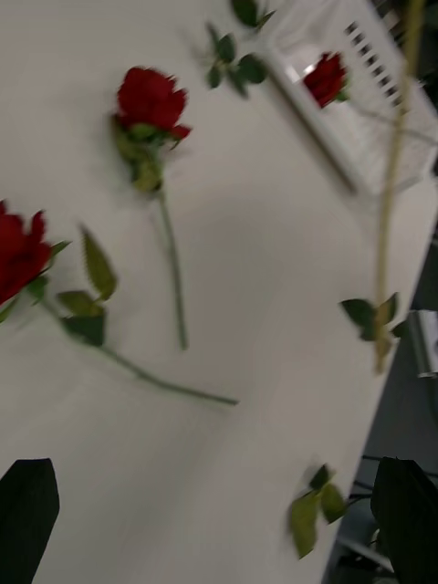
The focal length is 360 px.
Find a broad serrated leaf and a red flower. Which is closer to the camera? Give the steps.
Broad serrated leaf: pixel (99, 270), depth: about 28.3 cm
Red flower: pixel (140, 96), depth: about 37.7 cm
Comparison: 28.3 < 37.7
Closer to the camera: broad serrated leaf
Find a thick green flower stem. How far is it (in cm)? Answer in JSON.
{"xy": [145, 376], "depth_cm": 35.6}
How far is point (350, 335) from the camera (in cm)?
56.5
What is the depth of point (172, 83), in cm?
39.1
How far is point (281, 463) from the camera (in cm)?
42.2
